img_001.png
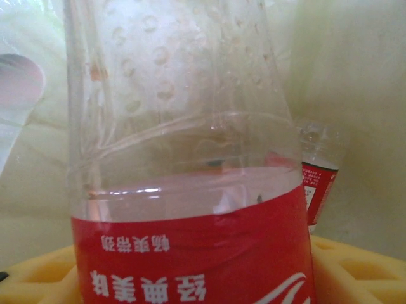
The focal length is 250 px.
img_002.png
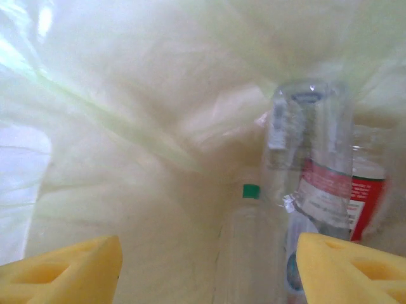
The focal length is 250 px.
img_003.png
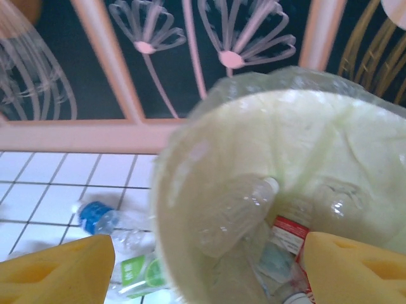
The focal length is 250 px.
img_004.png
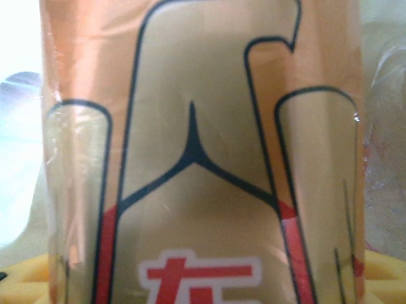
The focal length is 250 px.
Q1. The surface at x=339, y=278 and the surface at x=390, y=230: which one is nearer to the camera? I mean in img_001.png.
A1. the surface at x=339, y=278

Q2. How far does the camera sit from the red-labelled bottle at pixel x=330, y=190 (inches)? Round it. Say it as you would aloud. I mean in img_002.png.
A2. seven inches

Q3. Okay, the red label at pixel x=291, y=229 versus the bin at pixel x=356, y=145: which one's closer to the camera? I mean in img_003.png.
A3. the bin

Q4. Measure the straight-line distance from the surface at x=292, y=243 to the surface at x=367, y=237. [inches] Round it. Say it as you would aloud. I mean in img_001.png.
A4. eleven inches

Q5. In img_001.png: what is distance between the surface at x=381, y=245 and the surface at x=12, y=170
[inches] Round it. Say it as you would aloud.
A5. thirteen inches

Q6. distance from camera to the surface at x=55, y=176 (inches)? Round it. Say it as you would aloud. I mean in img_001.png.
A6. six inches

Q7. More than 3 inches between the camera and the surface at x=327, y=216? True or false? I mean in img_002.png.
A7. true

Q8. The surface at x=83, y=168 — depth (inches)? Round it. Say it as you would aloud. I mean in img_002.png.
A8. five inches

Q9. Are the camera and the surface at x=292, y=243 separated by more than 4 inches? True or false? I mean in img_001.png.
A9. false

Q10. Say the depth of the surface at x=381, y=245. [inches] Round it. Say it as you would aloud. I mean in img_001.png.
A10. ten inches

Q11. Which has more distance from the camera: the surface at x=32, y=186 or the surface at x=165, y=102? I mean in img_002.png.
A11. the surface at x=165, y=102

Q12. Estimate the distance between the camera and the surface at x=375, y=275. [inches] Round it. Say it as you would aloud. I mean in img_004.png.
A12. three inches

